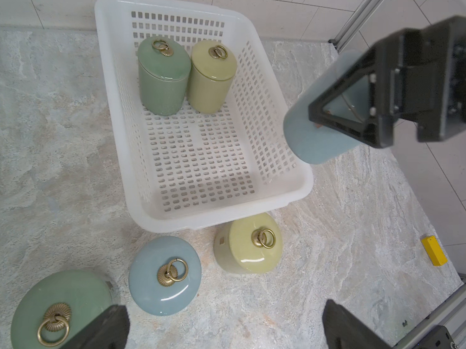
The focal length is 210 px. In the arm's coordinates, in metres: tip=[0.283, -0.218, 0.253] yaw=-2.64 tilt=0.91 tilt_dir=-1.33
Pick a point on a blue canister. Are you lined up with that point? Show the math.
Blue canister: pixel (164, 280)
Where the gripper would land if it went straight down: (182, 295)
Gap right in the picture ≈ -0.020 m
Gap up in the picture ≈ 0.015 m
Picture right, in the arm's axes = (cos(yaw), sin(yaw)) = (cos(-2.64), sin(-2.64)) = (-0.877, -0.481)
Picture up, in the arm's axes = (-sin(yaw), cos(yaw)) = (0.481, -0.877)
Move = gap right · picture right + gap up · picture up = -0.020 · (-0.877, -0.481) + 0.015 · (0.481, -0.877) = (0.025, -0.004) m
New position = tip + move = (0.283, -0.218) + (0.025, -0.004) = (0.308, -0.222) m
Distance to move = √(0.025² + (-0.004)²) = 0.025 m
Lined up (within 0.02 m)? 0.025 ≥ 0.02, so no
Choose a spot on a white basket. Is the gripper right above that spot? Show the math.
White basket: pixel (209, 169)
Where the gripper would land if it went straight down: (182, 295)
Gap right in the picture ≈ 0.042 m
Gap up in the picture ≈ 0.189 m
Picture right, in the arm's axes = (cos(yaw), sin(yaw)) = (cos(-2.64), sin(-2.64)) = (-0.877, -0.481)
Picture up, in the arm's axes = (-sin(yaw), cos(yaw)) = (0.481, -0.877)
Move = gap right · picture right + gap up · picture up = 0.042 · (-0.877, -0.481) + 0.189 · (0.481, -0.877) = (0.054, -0.186) m
New position = tip + move = (0.283, -0.218) + (0.054, -0.186) = (0.337, -0.404) m
Distance to move = √(0.054² + (-0.186)²) = 0.194 m
Lined up (within 0.02 m)? 0.194 ≥ 0.02, so no
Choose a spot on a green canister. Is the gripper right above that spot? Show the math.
Green canister: pixel (164, 62)
Where the gripper would land if it went straight down: (182, 295)
Gap right in the picture ≈ -0.052 m
Gap up in the picture ≈ 0.296 m
Picture right, in the arm's axes = (cos(yaw), sin(yaw)) = (cos(-2.64), sin(-2.64)) = (-0.877, -0.481)
Picture up, in the arm's axes = (-sin(yaw), cos(yaw)) = (0.481, -0.877)
Move = gap right · picture right + gap up · picture up = -0.052 · (-0.877, -0.481) + 0.296 · (0.481, -0.877) = (0.188, -0.235) m
New position = tip + move = (0.283, -0.218) + (0.188, -0.235) = (0.471, -0.453) m
Distance to move = √(0.188² + (-0.235)²) = 0.301 m
Lined up (within 0.02 m)? 0.301 ≥ 0.02, so no
